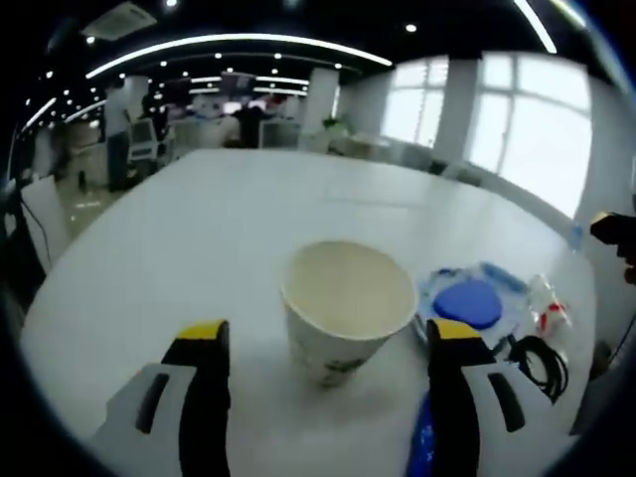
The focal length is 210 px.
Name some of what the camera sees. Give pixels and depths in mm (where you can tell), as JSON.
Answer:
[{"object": "white table", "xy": [198, 230], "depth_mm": 251}, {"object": "paper cup", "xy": [347, 309]}]

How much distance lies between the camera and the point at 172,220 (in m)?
0.26

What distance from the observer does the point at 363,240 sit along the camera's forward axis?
0.979 feet

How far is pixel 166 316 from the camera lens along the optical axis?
0.13m

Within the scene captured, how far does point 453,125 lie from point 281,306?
3337 mm

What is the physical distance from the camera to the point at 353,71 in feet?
14.97

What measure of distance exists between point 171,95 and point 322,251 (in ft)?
11.56

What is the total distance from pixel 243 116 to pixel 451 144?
9.177ft

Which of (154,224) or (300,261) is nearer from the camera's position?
(300,261)

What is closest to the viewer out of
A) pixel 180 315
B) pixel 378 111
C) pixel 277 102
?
pixel 180 315

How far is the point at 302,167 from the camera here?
66.1 centimetres

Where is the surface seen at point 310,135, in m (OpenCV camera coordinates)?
(-0.223, -1.357, 2.710)

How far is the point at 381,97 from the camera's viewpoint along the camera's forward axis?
396.1 cm

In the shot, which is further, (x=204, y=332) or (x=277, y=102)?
(x=277, y=102)

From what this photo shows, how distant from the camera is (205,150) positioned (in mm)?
783

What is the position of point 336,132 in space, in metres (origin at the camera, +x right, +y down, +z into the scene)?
(0.156, -1.605, 3.098)

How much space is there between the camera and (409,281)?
4.19 inches

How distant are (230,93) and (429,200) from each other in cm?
308.4
